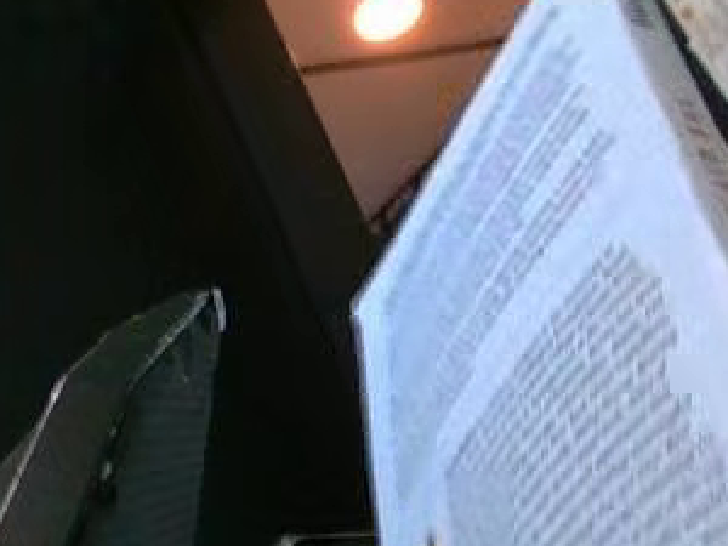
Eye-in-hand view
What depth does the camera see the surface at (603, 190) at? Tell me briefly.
Approximately 17 cm.

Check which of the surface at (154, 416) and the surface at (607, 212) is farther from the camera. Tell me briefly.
It's the surface at (607, 212).

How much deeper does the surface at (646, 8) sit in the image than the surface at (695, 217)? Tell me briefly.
Looks like 3 cm.

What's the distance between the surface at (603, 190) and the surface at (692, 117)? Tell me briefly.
About 2 cm apart.

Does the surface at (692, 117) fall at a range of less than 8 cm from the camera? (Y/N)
N

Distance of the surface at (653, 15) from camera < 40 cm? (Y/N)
Y

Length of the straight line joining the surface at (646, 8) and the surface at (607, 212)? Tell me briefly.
Looks like 4 cm.

